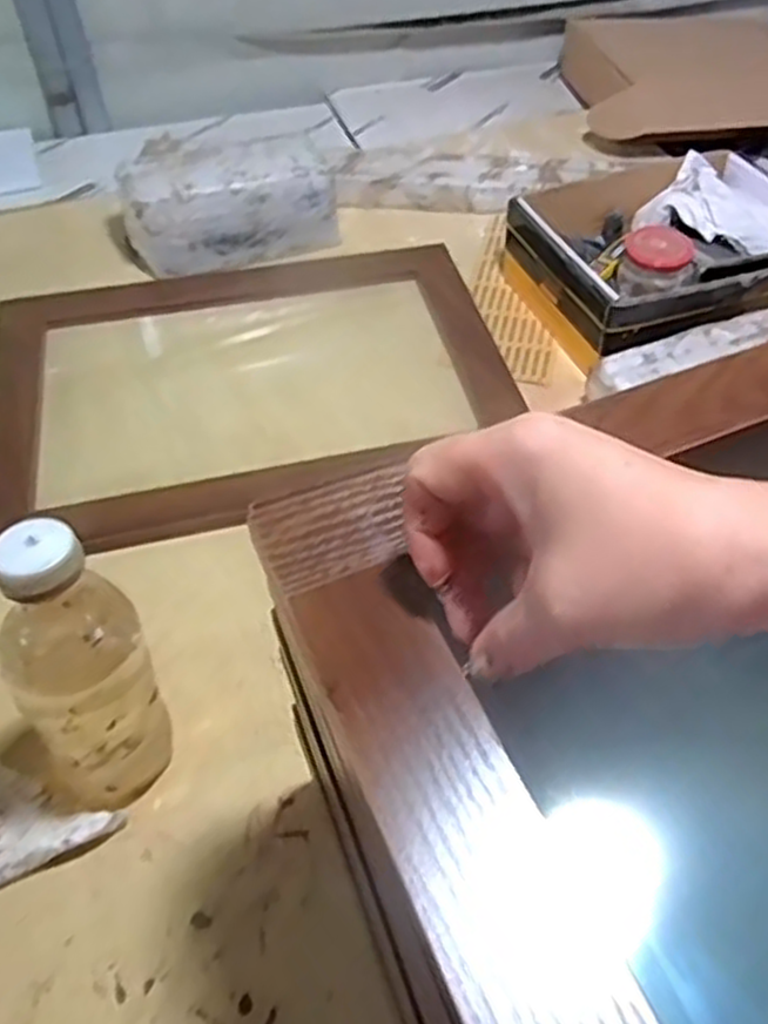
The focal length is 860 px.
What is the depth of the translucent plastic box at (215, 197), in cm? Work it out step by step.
Opposite edges: (121, 215), (334, 185)
True size ≈ 23.6 cm
Size in pixels = √((334 − 121)² + (215 − 185)²) = 215 px
Depth = focal length × true size ÷ size in pixels = 860 × 23.6 ÷ 215 = 94.4 cm
